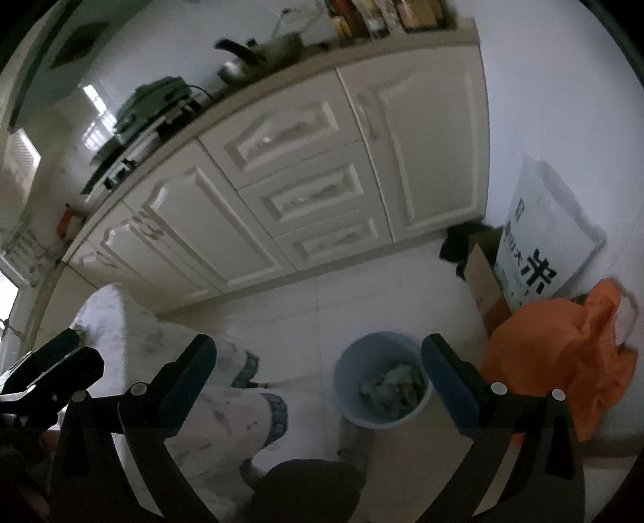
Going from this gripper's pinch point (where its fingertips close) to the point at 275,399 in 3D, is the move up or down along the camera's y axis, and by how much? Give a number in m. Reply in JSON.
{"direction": "down", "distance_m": 0.179}

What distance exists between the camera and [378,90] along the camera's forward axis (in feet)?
1.624

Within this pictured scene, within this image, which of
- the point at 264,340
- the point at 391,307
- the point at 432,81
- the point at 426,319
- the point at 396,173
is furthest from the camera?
the point at 264,340

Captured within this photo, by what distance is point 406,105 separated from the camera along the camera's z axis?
52.4 cm

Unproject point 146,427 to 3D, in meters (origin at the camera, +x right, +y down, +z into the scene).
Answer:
(-0.050, 0.048, 0.048)

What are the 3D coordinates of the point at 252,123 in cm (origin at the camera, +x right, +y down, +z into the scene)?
(-16.3, -35.8, 55.3)

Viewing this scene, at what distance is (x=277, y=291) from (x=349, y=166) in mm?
666

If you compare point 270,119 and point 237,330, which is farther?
point 237,330

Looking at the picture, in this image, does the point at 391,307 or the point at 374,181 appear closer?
the point at 374,181

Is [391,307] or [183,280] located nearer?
[391,307]

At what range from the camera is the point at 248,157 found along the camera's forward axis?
2.061ft

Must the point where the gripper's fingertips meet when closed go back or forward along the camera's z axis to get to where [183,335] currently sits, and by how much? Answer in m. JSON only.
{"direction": "forward", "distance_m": 0.202}

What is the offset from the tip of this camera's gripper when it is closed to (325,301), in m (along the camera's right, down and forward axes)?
(0.037, 0.121, 0.874)

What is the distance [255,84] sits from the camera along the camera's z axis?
1.556 feet

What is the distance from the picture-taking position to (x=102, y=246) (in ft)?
2.709

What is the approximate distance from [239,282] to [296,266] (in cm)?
28.5

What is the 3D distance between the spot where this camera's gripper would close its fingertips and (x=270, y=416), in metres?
0.273

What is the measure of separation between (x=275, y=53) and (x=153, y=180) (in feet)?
1.785

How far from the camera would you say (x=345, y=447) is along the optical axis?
639 millimetres

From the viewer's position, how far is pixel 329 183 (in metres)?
0.717

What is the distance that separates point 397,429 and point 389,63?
1018 millimetres

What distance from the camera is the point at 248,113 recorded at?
1.733 feet

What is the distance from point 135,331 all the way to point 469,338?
881mm

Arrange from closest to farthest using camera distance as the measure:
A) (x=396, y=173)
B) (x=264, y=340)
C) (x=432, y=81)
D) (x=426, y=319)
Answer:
(x=432, y=81) → (x=396, y=173) → (x=426, y=319) → (x=264, y=340)

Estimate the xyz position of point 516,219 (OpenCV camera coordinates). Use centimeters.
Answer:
(47.7, -10.5, 44.4)

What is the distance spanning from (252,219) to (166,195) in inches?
12.35

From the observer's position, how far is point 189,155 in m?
0.596
